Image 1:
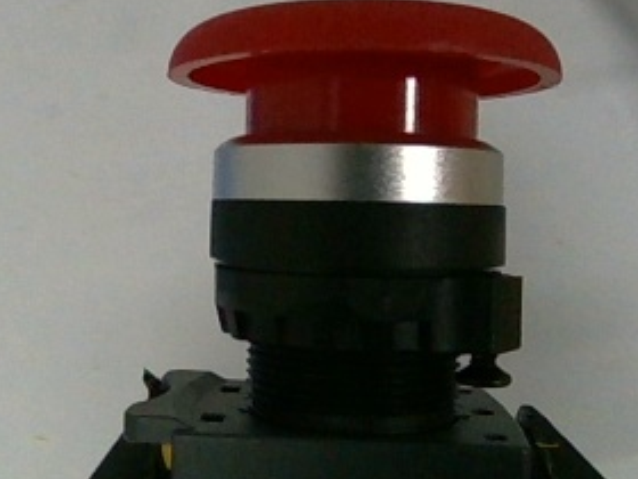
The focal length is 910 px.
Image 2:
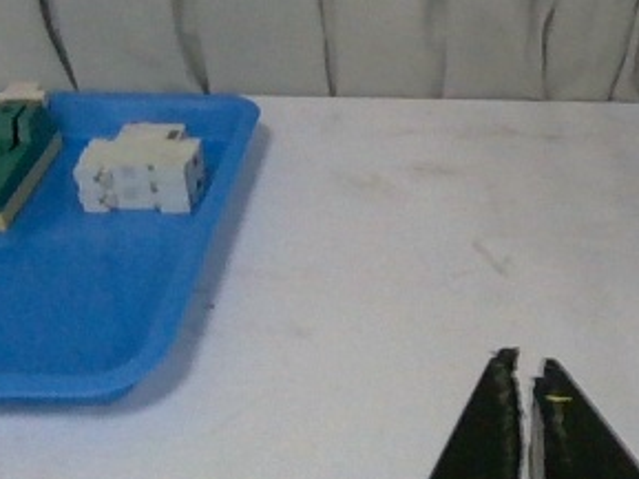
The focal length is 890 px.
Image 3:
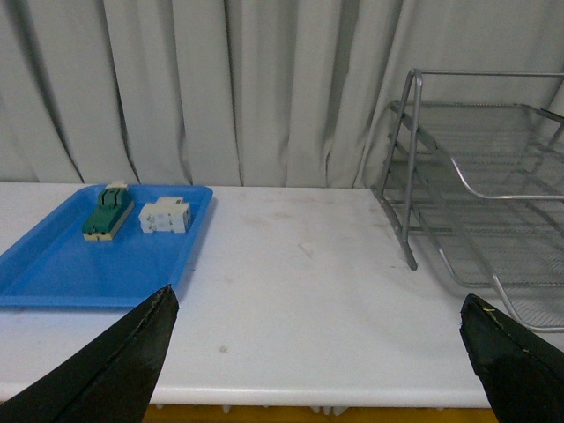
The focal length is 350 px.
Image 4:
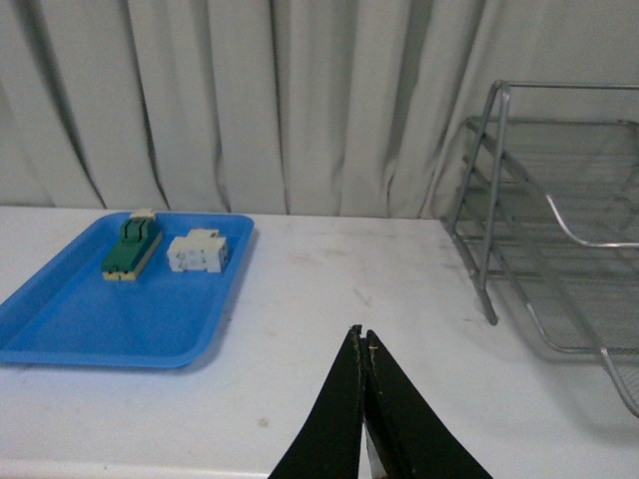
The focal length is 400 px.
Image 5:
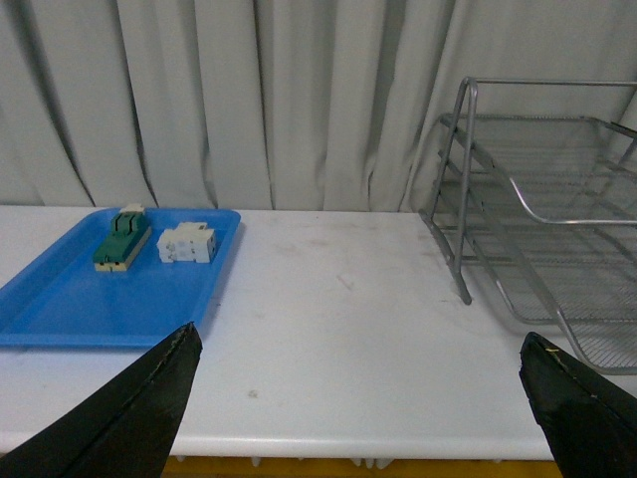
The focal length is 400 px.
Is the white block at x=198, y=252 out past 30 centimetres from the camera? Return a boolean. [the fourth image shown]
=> True
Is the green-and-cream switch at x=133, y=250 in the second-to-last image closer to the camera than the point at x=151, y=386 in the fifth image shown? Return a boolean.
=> False
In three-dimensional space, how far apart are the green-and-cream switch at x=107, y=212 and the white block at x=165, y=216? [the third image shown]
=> 10.9 centimetres
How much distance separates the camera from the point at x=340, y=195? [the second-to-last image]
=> 69.9 centimetres
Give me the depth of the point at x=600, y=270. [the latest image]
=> 58.4 centimetres
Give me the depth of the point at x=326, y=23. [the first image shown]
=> 7.7 centimetres
